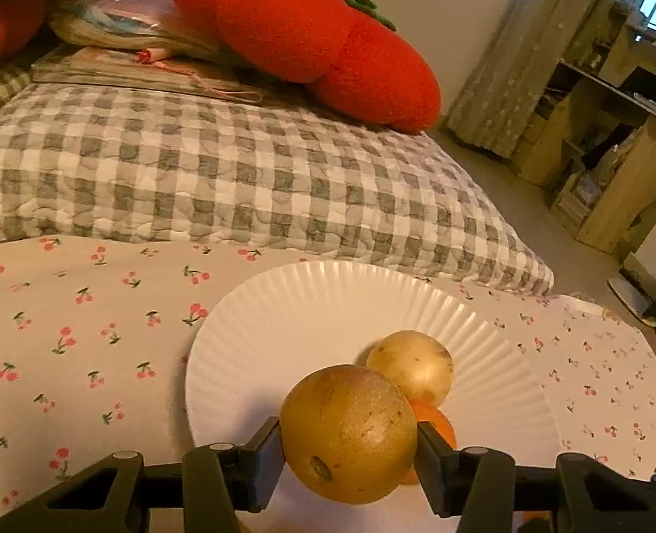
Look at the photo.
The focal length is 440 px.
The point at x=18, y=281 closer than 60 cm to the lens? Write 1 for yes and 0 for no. 1
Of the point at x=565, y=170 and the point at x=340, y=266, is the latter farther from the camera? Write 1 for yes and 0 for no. 0
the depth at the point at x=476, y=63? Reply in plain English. About 210.8 cm.
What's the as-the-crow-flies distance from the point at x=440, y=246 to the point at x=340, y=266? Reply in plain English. Roughly 14.4 cm.
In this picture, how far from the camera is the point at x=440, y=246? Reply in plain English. Approximately 38.9 cm.
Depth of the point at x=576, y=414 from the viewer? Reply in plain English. 31.2 cm.
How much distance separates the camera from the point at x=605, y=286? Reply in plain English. That's 147.8 cm.
